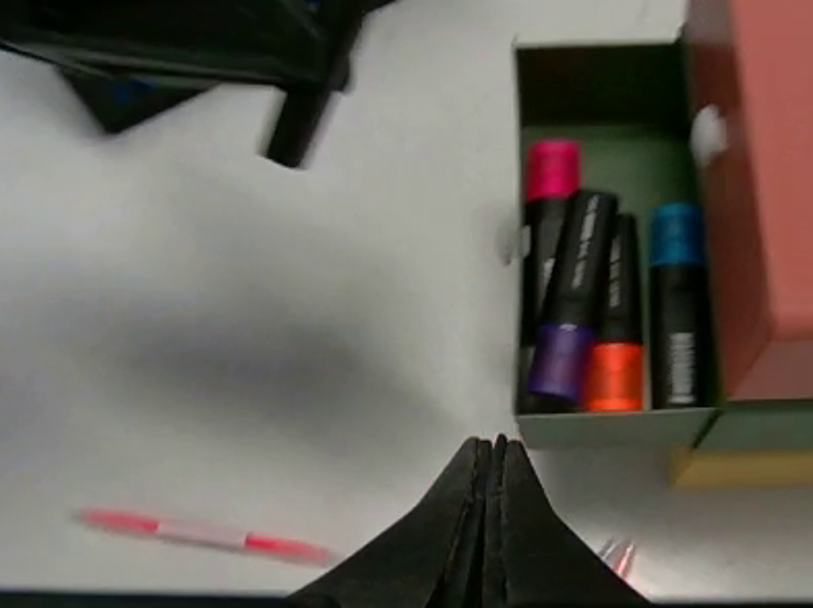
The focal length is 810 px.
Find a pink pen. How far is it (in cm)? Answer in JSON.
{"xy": [116, 522], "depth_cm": 43.4}
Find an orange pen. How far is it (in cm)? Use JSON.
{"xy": [617, 352], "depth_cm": 37.0}
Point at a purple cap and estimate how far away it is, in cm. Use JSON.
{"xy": [561, 358], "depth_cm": 35.9}
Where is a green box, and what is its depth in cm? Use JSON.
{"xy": [613, 98], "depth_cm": 40.9}
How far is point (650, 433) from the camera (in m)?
0.35
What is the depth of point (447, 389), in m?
0.46
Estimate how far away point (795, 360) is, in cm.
25.6
